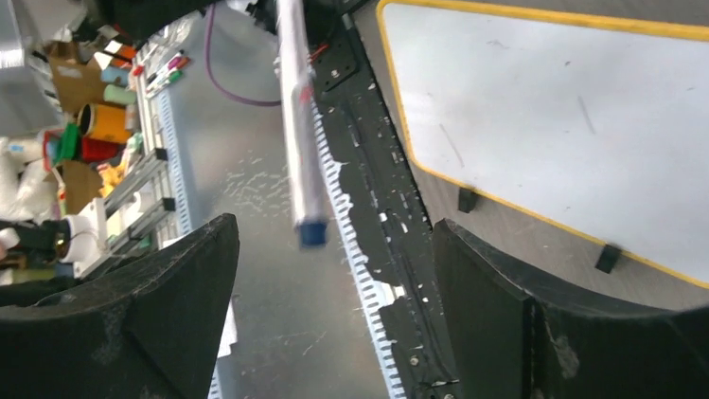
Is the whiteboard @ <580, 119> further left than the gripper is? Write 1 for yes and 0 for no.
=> 0
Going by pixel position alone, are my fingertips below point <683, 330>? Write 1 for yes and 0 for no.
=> 0.
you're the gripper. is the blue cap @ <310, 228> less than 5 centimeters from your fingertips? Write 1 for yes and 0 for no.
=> 1
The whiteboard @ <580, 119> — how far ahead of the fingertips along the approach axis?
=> The whiteboard @ <580, 119>: 0.135 meters.
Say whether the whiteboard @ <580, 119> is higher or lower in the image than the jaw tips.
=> In the image, the whiteboard @ <580, 119> appears higher than the jaw tips.
